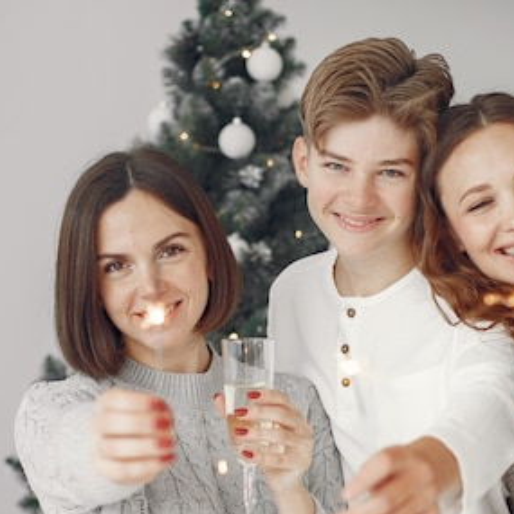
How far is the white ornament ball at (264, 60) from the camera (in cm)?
246.3
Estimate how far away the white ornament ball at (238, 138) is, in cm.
244.1
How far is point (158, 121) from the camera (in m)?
2.572
